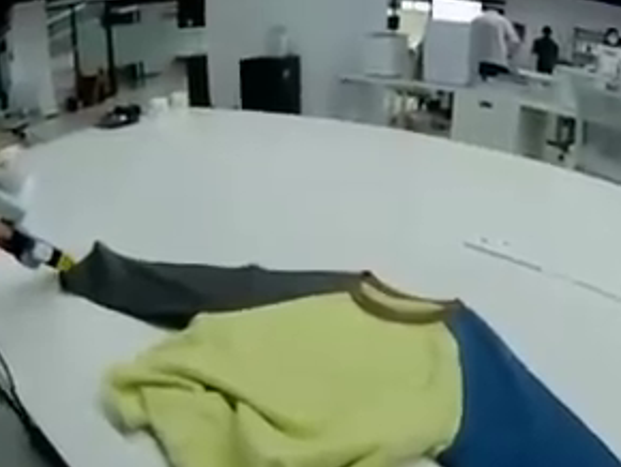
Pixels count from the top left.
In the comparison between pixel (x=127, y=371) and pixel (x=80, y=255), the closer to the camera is pixel (x=127, y=371).
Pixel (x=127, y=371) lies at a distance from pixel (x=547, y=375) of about 40.9 cm.
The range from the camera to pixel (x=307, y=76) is 300.1 cm.
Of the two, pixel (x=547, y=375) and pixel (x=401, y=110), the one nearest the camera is pixel (x=547, y=375).
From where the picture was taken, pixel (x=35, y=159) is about 133.1 cm away.
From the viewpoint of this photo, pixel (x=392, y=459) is 29.1 cm away.
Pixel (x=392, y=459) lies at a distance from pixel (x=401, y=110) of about 371.4 cm.
